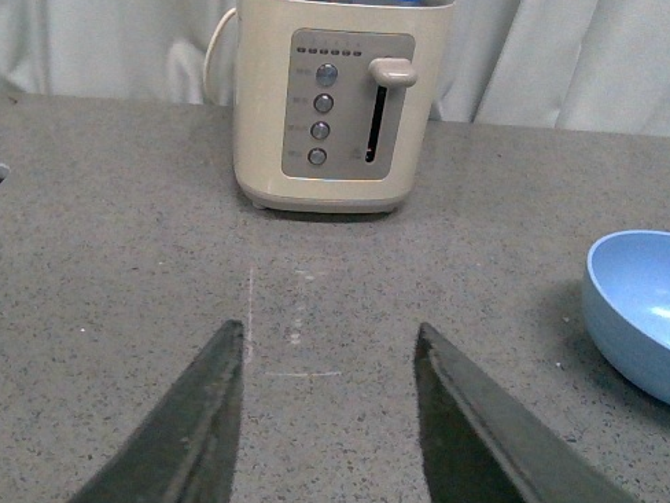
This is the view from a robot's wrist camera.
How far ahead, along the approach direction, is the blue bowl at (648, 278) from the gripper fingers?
0.238 m
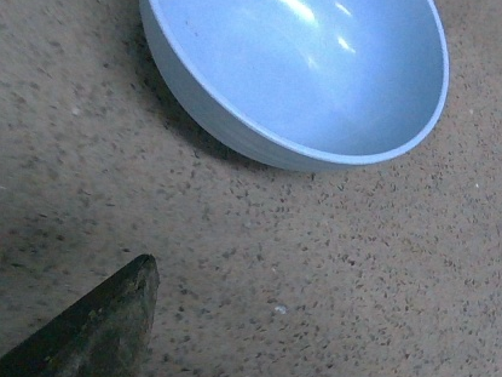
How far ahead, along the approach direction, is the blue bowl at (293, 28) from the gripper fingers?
0.181 m
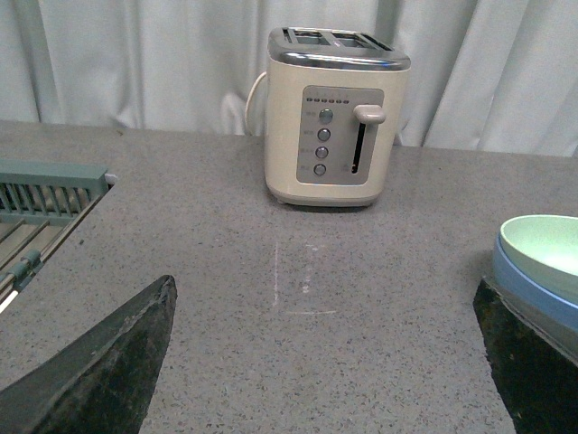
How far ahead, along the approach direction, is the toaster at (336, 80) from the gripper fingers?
0.319 m
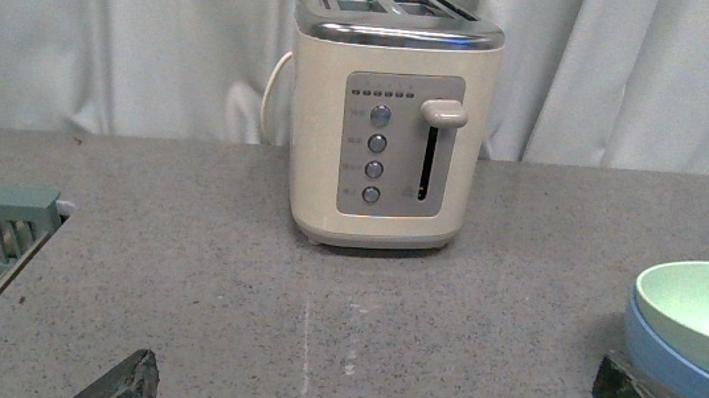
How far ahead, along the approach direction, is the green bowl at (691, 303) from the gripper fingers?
0.235 m
